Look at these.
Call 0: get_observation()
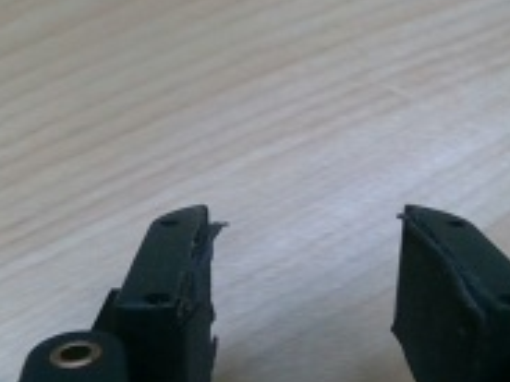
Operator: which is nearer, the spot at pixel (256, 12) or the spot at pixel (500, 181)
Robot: spot at pixel (500, 181)
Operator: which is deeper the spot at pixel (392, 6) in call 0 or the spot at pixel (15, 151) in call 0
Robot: spot at pixel (392, 6) in call 0
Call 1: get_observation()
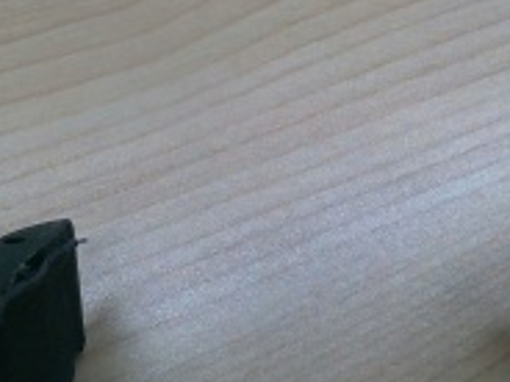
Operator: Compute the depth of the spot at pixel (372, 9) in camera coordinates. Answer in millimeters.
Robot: 143
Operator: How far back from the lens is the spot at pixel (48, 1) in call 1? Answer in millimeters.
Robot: 144
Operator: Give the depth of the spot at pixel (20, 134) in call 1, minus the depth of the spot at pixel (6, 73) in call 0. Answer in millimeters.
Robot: -35
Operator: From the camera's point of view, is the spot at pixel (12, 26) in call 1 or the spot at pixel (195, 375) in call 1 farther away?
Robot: spot at pixel (12, 26) in call 1
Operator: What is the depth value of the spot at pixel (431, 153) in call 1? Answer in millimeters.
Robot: 122
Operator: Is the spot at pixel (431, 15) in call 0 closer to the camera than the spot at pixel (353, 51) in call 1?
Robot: nope
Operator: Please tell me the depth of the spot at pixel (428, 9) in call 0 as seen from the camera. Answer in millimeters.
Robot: 171
